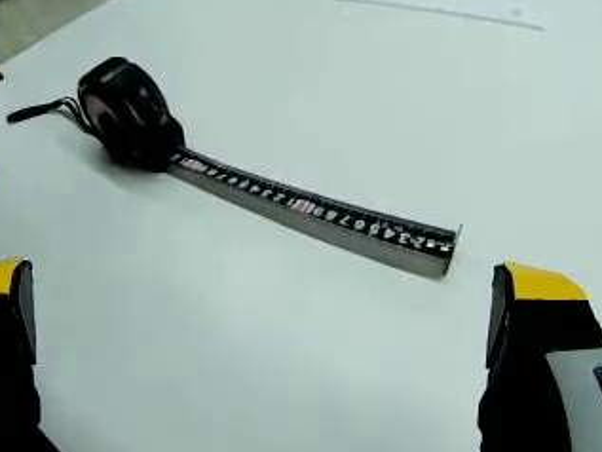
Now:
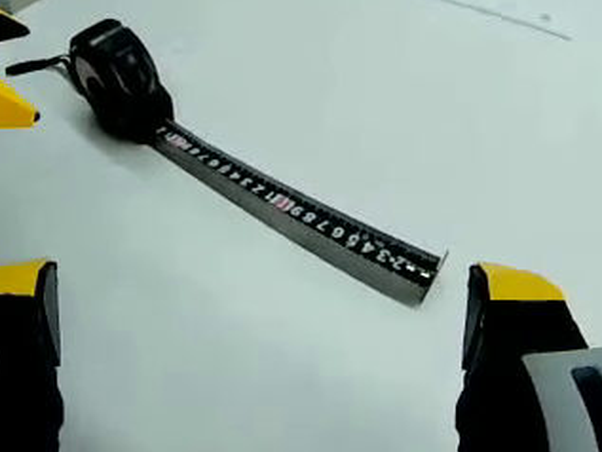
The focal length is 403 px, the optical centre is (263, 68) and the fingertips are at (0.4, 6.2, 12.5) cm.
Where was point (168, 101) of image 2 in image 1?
[179, 130]
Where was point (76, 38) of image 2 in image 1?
[86, 78]
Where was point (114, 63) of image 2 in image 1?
[128, 98]
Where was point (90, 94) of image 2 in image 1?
[101, 130]
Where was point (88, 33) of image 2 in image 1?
[97, 71]
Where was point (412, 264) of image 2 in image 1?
[432, 242]
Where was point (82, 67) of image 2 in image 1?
[94, 105]
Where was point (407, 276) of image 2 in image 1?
[428, 252]
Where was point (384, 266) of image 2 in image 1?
[406, 247]
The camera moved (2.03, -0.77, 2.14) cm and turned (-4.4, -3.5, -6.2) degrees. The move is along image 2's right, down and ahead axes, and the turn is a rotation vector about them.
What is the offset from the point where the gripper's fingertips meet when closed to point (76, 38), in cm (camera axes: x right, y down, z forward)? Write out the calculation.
Match in image 1: (86, 78)
Lens distortion: large, but it mostly cancels out here
With the camera's turn undone = (86, 78) rotated by (4.4, 3.5, 6.2) degrees = (116, 30)
Parallax in x = 116 − 76 = 40 px
Pixels from centre = 116 − 263 = -147 px
Depth = (focal length × move right − pixels from centre × move ahead) ÷ parallax = (403 × 2.03 − (-147) × 2.14) ÷ 40 = (818.09 − (-314.58)) ÷ 40 = 1132.67 ÷ 40 = 28.3 cm
Right of the camera ≈ -14.3 cm
Down from the camera ≈ -2.3 cm
Offset = (right, down, depth) − fingertips = (-14.3, -2.3, 28.3) − (0.4, 6.2, 12.5) = (-14.7, -8.5, 15.8) cm
Between the fingers? no
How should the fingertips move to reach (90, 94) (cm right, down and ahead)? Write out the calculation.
Match in image 1: (101, 130)
Lens distortion: small
With the camera's turn undone = (101, 130) rotated by (4.4, 3.5, 6.2) degrees = (126, 82)
Parallax in x = 126 − 90 = 36 px
Pixels from centre = 126 − 263 = -137 px
Depth = (focal length × move right − pixels from centre × move ahead) ÷ parallax = (403 × 2.03 − (-137) × 2.14) ÷ 36 = (818.09 − (-293.18)) ÷ 36 = 1111.27 ÷ 36 = 30.9 cm
Right of the camera ≈ -14.2 cm
Down from the camera ≈ 2.1 cm
Offset = (right, down, depth) − fingertips = (-14.2, 2.1, 30.9) − (0.4, 6.2, 12.5) = (-14.6, -4.1, 18.4) cm
Between the fingers? no
